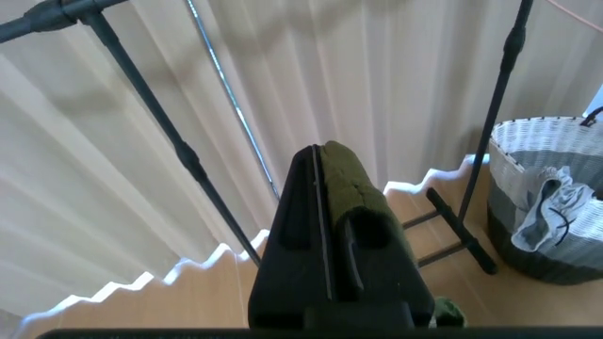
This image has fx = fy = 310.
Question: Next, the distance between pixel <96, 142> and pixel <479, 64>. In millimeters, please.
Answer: Around 1152 mm, point to point.

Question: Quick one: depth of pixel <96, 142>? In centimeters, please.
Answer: Close to 80.3 cm.

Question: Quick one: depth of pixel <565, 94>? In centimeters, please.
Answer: Somewhere near 121.2 cm.

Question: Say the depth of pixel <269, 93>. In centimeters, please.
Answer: Somewhere near 85.7 cm.

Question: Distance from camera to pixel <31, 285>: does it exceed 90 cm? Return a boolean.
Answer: True

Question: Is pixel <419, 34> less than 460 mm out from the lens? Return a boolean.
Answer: False

